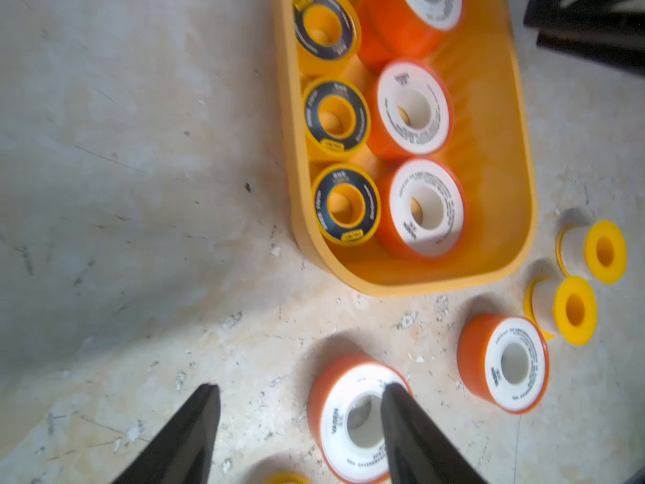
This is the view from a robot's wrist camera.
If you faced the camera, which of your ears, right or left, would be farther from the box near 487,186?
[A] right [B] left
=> [A]
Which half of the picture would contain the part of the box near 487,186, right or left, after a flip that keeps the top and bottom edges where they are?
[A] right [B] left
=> [B]
